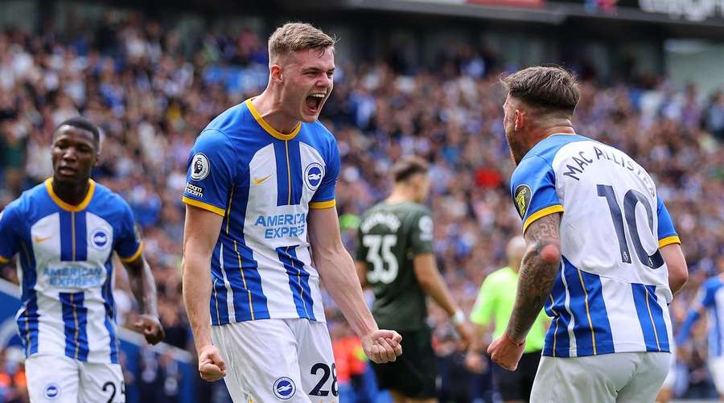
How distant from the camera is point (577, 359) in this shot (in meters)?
8.94

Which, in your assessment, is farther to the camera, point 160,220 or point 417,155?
point 417,155

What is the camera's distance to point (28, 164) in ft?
108

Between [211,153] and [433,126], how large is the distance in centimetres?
4132

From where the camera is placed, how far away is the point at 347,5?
52.7 meters

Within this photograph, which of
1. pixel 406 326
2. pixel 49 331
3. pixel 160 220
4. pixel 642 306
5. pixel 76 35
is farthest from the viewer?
pixel 76 35

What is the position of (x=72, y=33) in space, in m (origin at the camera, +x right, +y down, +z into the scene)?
(-6.08, -3.53, 43.84)

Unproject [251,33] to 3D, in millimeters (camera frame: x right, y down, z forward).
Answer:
(-2690, -4088, 50719)

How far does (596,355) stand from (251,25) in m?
46.3

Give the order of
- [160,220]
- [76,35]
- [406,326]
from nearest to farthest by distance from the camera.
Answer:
[406,326]
[160,220]
[76,35]

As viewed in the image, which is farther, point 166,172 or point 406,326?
point 166,172

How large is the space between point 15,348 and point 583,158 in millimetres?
17960

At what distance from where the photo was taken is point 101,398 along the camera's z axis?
13039 millimetres

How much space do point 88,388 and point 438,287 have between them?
15.8ft

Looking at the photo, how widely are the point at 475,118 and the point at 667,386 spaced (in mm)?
33926

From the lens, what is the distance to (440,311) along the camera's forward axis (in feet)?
107

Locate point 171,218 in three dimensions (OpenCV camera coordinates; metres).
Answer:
(-3.12, 0.28, 34.22)

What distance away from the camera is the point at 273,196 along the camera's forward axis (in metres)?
10.1

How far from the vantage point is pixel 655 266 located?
9258mm

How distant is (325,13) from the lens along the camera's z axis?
57250mm

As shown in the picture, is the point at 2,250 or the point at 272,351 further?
the point at 2,250

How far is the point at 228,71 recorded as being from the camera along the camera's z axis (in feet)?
152

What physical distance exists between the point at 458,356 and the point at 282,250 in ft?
67.5
